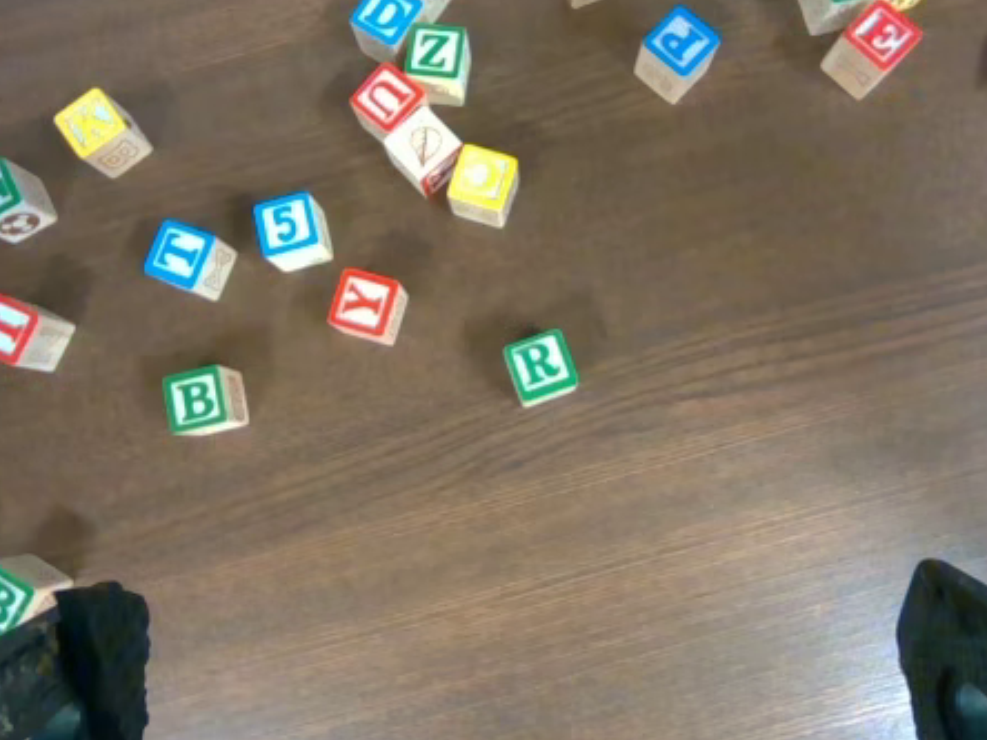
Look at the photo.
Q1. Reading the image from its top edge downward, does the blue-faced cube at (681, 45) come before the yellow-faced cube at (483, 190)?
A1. yes

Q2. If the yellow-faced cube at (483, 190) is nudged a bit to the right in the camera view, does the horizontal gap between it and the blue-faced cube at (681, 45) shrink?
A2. yes

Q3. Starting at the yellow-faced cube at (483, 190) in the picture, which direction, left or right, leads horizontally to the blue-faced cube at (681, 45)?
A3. right

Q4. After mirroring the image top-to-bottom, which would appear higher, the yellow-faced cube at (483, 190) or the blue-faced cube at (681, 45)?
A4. the yellow-faced cube

